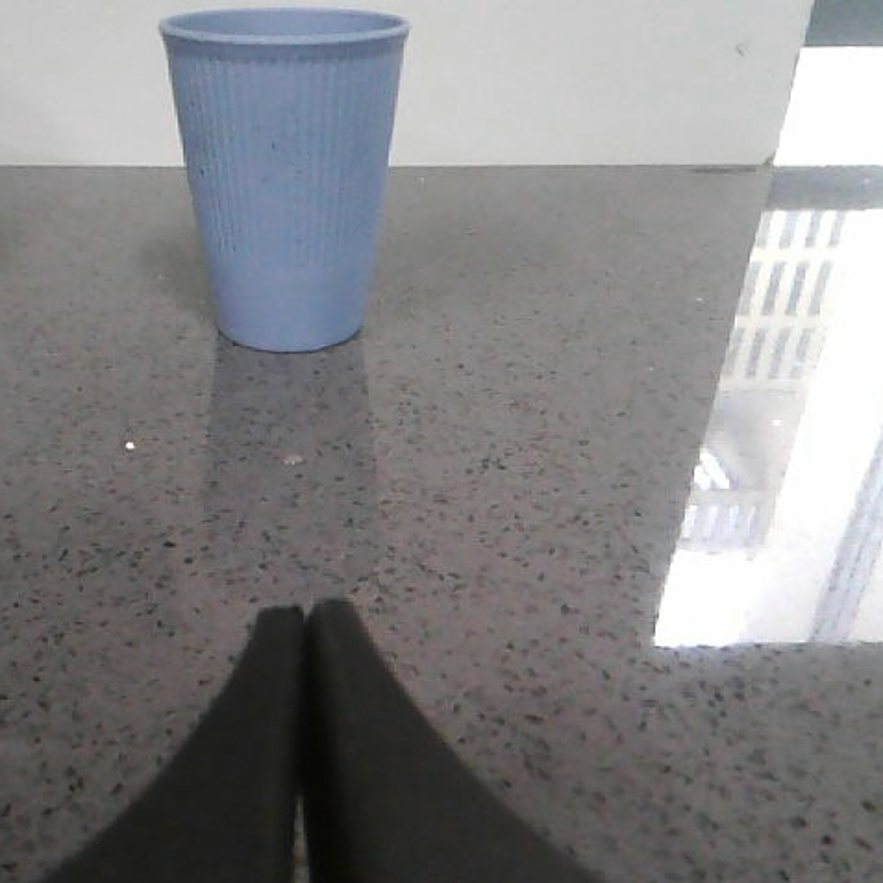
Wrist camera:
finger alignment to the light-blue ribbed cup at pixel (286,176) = left 0.7 cm / up 4.4 cm
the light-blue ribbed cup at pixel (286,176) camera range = 28.6 cm
